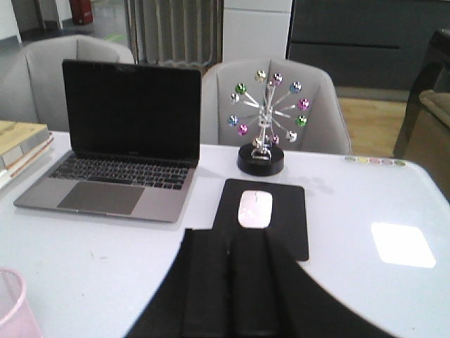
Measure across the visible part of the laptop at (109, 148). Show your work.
True span ≈ 31.0 cm
Edge pixels: (103, 214), (118, 63)
Span in the image = √((118 - 103)² + (214 - 63)²) = 152 px
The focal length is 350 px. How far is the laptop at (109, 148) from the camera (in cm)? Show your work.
Depth = focal length × true span / span in the image = 350 × 31.0 / 152 = 71.4 cm
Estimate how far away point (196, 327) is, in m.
0.073
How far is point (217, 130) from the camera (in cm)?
100.3
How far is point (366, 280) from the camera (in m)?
0.519
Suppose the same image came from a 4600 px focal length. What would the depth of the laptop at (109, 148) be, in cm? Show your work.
Depth = focal length × true span / span in the image = 4600 × 31.0 / 152 = 938.2 cm
